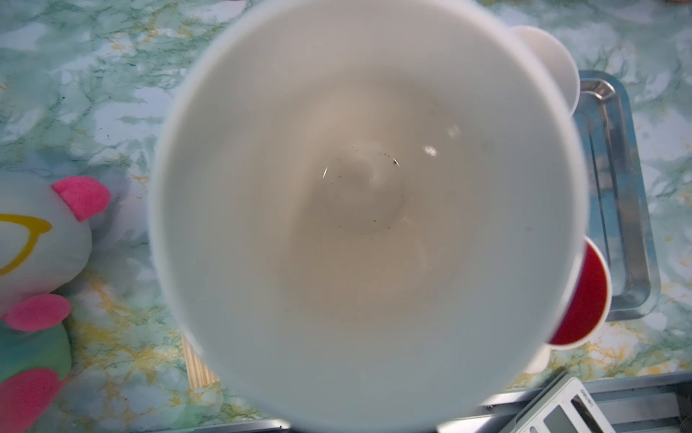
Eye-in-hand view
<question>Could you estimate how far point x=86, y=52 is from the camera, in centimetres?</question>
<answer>26.1 cm</answer>
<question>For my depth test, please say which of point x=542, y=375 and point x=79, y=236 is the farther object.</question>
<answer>point x=542, y=375</answer>
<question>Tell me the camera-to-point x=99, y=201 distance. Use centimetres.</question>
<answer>22.7 cm</answer>
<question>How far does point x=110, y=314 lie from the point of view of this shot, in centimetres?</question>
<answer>24.4 cm</answer>
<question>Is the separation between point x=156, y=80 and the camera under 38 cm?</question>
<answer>yep</answer>
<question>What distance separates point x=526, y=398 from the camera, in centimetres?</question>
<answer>25.2 cm</answer>
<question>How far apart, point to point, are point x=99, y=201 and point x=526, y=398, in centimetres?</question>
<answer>46.0 cm</answer>
